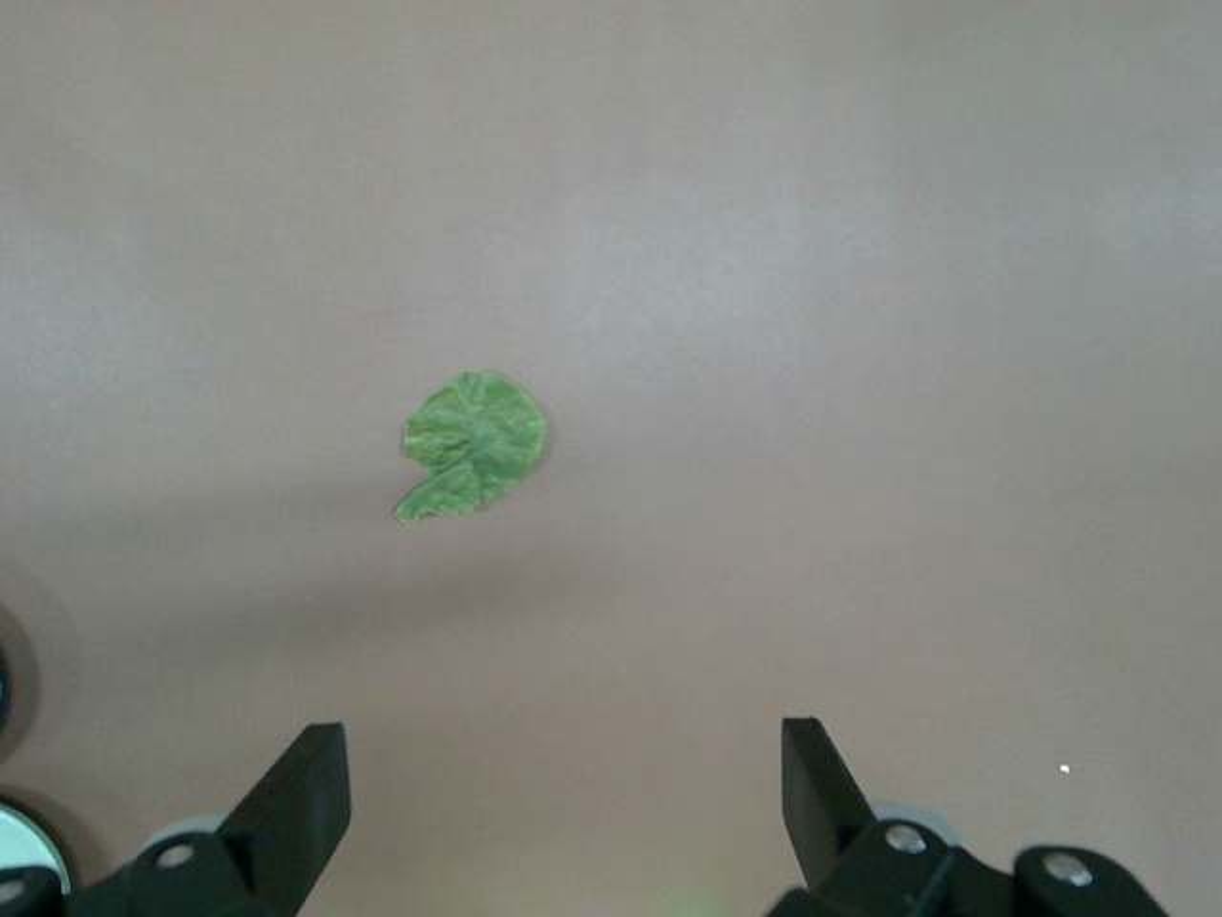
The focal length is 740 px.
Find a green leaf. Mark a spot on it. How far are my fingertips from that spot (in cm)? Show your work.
Where the fingertips would meet: at (566, 730), depth ≈ 16.4 cm
Green leaf: at (478, 434), depth ≈ 62.3 cm
Ahead = object depth - fingertip depth = 62.3 - 16.4 = 45.9 cm
Right of the fingertips ≈ -10.5 cm
Down from the fingertips ≈ -8.2 cm
Distance = √(ahead² + right² + down²) = √(45.9² + (-10.5)² + (-8.2)²) = 47.8 cm
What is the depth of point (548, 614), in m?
0.65
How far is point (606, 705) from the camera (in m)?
0.66
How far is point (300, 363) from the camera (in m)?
0.61
